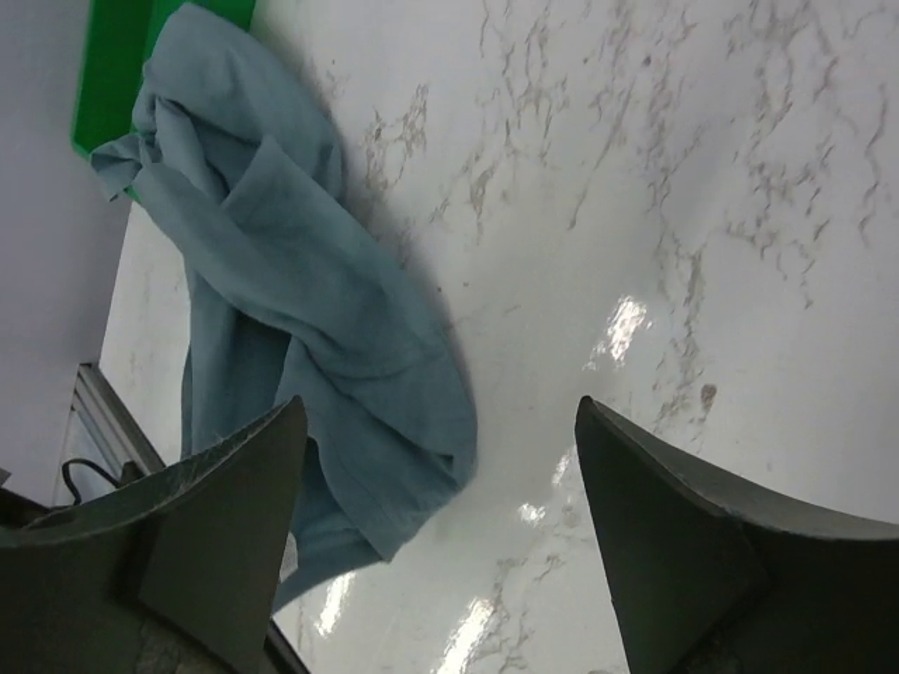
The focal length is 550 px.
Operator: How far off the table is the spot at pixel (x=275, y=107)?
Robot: approximately 4.3 centimeters
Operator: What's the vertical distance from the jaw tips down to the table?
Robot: approximately 18.2 centimeters
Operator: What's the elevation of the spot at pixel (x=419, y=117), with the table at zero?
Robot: approximately 0.0 centimeters
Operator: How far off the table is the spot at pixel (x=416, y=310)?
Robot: approximately 2.1 centimeters
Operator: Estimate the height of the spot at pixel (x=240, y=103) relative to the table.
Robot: approximately 5.5 centimeters
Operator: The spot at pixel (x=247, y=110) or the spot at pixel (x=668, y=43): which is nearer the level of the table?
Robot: the spot at pixel (x=668, y=43)
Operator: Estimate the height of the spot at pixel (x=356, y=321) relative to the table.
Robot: approximately 4.3 centimeters
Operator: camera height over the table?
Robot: approximately 29.8 centimeters
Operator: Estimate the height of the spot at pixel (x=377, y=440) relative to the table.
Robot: approximately 3.7 centimeters
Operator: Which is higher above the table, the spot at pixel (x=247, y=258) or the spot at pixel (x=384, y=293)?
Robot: the spot at pixel (x=247, y=258)
